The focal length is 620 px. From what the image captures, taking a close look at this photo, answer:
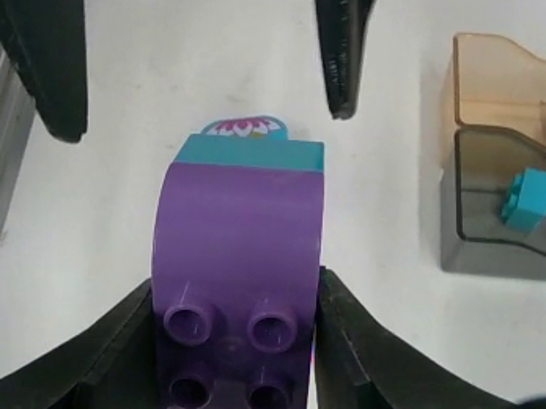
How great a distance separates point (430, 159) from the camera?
1.536 feet

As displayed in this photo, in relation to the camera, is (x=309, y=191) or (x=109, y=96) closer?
(x=309, y=191)

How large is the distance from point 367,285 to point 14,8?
0.315 meters

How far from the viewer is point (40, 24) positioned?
169mm

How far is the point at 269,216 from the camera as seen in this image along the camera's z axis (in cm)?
11.9

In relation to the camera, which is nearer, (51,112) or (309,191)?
(309,191)

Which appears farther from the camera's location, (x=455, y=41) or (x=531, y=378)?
(x=455, y=41)

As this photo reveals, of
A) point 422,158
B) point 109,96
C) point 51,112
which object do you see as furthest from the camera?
point 109,96

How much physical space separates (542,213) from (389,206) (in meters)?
0.102

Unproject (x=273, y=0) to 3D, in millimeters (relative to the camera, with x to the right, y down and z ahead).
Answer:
(0, -178, 544)

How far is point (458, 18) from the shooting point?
1.735 ft

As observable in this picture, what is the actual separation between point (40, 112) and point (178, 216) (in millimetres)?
76

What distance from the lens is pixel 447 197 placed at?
16.46 inches

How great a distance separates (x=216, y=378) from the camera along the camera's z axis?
125mm

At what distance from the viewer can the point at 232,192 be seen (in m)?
0.121

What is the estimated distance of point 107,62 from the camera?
519 millimetres

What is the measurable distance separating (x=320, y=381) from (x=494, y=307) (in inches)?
13.00

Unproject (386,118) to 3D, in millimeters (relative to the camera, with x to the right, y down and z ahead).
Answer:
(88, -66, 485)

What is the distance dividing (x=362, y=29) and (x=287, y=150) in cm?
4.3

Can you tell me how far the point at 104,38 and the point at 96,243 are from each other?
191mm

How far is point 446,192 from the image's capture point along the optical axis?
1.407 ft

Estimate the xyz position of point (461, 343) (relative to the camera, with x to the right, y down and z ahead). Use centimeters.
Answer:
(12.3, 9.1, 40.5)

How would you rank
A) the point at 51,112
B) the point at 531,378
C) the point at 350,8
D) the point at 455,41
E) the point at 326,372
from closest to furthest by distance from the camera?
the point at 326,372 → the point at 350,8 → the point at 51,112 → the point at 531,378 → the point at 455,41
